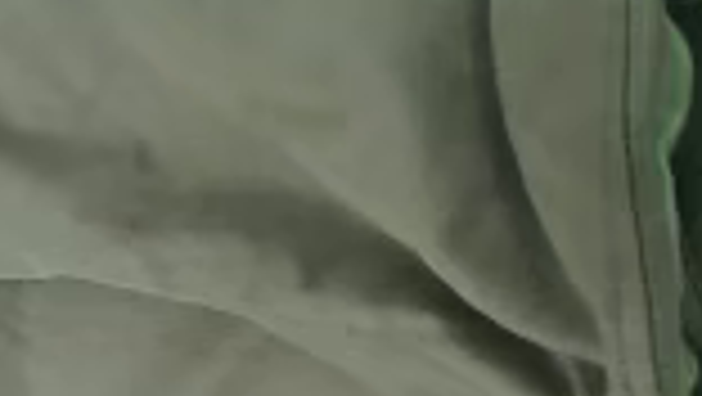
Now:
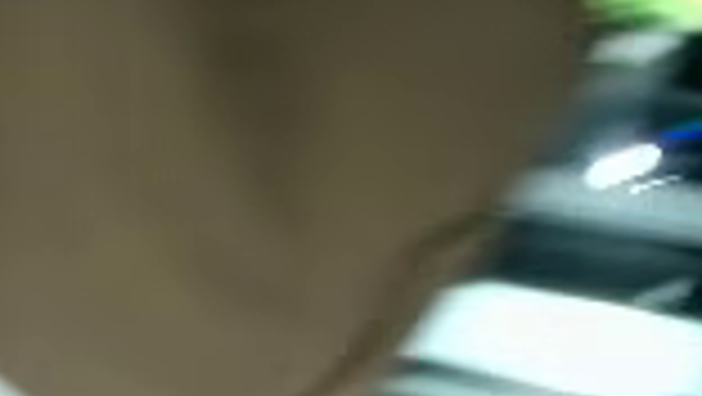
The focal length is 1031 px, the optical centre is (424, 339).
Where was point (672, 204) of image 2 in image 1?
out of view
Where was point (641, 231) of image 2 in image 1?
out of view
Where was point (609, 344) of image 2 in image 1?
out of view
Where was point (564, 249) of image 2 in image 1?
out of view
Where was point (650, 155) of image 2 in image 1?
out of view
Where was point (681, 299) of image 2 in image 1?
out of view
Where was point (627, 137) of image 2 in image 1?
out of view
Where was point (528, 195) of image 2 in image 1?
out of view
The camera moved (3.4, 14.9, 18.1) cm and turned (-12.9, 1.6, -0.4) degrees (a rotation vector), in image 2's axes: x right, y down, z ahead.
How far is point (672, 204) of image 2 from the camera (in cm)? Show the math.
Match in image 1: out of view, so can't triangulate
Depth by eye ≈ 19.8 cm
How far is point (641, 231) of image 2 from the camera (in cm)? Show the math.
Match in image 1: out of view, so can't triangulate
Depth by eye ≈ 20.4 cm
